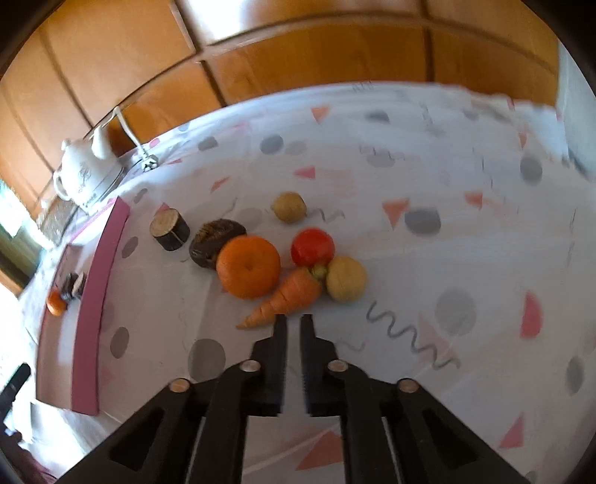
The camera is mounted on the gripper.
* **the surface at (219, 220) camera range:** 0.18 m.
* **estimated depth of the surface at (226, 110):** 0.34 m.
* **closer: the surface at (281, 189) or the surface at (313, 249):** The surface at (313, 249).
